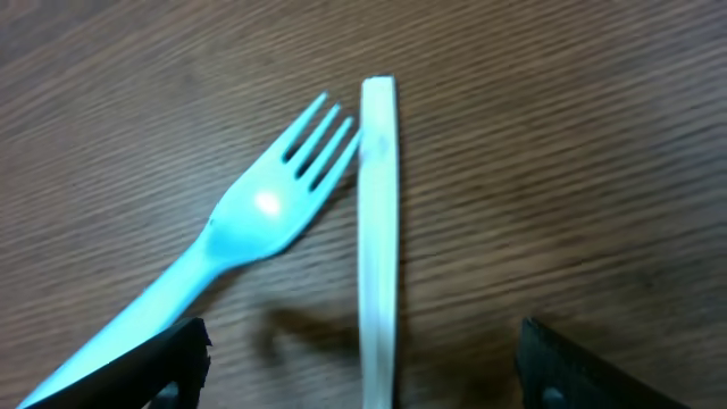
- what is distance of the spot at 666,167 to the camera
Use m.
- around 0.096 metres
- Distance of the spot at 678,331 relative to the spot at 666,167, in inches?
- around 1.7 inches
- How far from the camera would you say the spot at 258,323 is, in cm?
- around 11.4 centimetres
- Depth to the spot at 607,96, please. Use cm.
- around 10.0 centimetres
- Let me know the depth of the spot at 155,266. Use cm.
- around 12.2 centimetres
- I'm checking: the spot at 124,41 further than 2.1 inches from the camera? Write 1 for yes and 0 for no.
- 1
